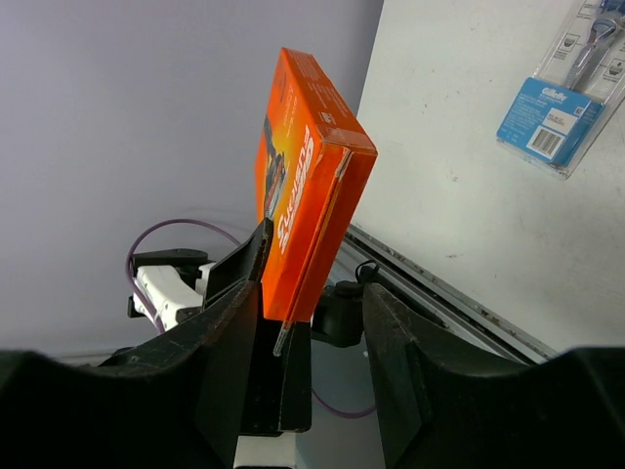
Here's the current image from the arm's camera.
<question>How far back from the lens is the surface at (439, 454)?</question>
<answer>approx. 6.3 cm</answer>
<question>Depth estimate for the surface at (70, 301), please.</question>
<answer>approx. 67.6 cm</answer>
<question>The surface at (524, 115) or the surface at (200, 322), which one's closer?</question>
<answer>the surface at (200, 322)</answer>
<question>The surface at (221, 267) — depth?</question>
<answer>approx. 26.1 cm</answer>
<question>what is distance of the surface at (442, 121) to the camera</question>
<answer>approx. 55.3 cm</answer>
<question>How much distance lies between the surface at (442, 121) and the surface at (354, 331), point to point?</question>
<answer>approx. 32.6 cm</answer>
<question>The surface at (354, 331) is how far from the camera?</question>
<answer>approx. 54.1 cm</answer>
